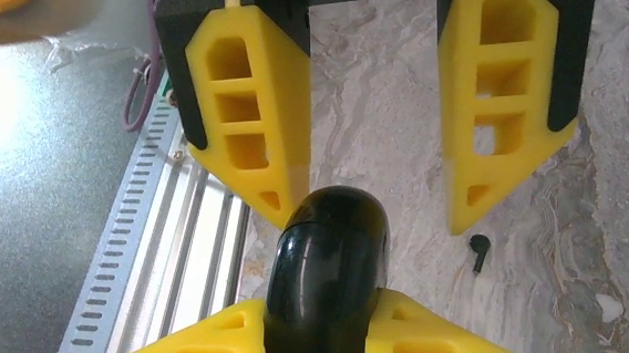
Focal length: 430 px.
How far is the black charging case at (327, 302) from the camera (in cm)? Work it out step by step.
Physical span: about 1.9 cm
Endpoints: (268, 291), (372, 312)
Apparent span = sqrt((372 - 268)^2 + (312 - 291)^2) = 106 px
Depth = focal length * physical span / apparent span = 430 * 1.9 / 106 = 7.7 cm
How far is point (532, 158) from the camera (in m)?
0.10
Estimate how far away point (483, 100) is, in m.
0.10
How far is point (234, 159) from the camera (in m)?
0.11
